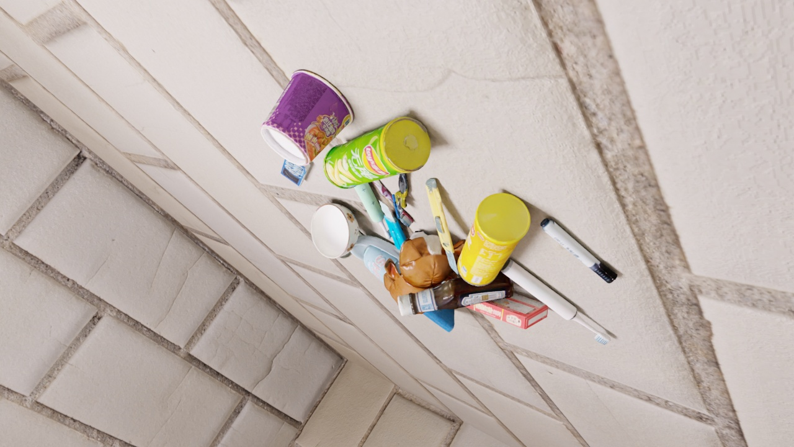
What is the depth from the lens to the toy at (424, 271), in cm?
103.2
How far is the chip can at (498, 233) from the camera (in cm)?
83.4
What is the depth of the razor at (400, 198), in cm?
90.8
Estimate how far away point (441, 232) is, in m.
0.89
